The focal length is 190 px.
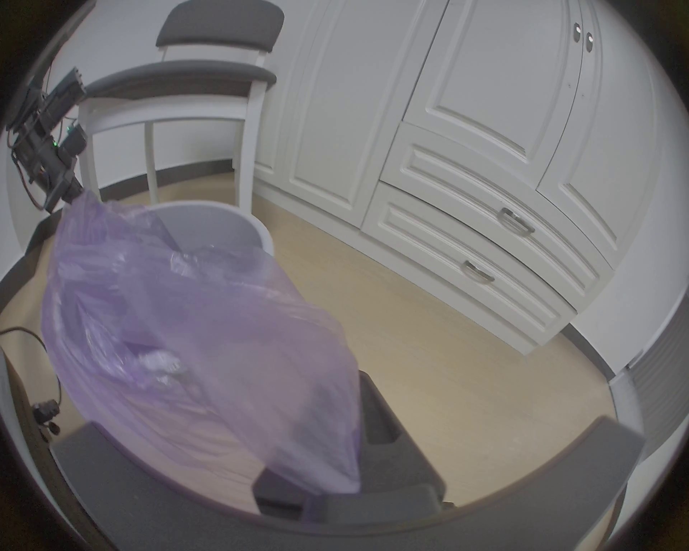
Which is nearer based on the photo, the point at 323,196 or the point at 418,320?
the point at 418,320

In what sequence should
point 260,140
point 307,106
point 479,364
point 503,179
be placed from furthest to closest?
point 260,140
point 307,106
point 479,364
point 503,179

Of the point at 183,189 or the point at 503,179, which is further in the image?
the point at 183,189

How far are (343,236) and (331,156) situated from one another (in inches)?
11.40

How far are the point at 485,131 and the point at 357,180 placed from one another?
39.1cm

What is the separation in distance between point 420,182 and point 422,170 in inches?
1.32

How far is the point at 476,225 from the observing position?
434mm

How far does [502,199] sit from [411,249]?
0.991 ft

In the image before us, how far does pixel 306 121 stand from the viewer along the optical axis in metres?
0.527

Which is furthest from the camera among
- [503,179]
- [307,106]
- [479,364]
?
[307,106]

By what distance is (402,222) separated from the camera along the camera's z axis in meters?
0.548

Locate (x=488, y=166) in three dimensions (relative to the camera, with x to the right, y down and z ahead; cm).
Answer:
(36.4, -27.5, 35.2)

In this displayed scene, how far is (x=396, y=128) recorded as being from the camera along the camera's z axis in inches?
16.61

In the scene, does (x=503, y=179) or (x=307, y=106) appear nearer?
(x=503, y=179)

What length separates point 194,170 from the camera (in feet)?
2.552

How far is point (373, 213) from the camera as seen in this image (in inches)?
22.88

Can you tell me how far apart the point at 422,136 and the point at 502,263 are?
1.373ft

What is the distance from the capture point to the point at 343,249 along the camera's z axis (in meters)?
0.666

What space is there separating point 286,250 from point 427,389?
536 mm

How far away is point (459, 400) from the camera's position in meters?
0.336

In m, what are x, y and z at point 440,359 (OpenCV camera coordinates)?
(0.244, 0.211, 0.418)

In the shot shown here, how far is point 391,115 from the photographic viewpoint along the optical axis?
0.409 metres

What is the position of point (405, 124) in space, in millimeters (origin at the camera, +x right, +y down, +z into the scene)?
(166, -412, 403)
